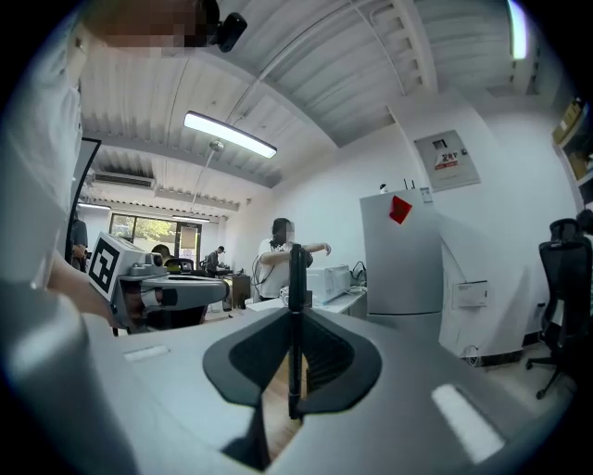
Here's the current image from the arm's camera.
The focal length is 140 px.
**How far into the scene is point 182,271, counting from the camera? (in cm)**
The camera is 97.4 cm from point 182,271.

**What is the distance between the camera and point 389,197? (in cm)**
Depth: 86.2 cm.

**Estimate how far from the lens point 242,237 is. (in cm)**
It's roughly 378.4 cm from the lens.

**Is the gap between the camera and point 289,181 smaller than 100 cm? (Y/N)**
N

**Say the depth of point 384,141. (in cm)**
Somewhere near 142.0 cm.

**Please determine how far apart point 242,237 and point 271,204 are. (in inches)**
approx 58.8 in

